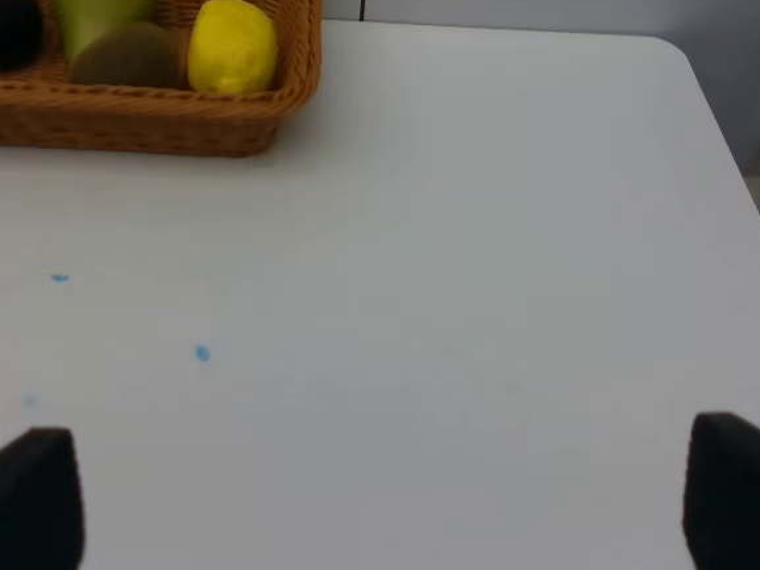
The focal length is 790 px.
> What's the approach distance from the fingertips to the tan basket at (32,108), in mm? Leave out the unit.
374
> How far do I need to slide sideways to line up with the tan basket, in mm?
195 to the left
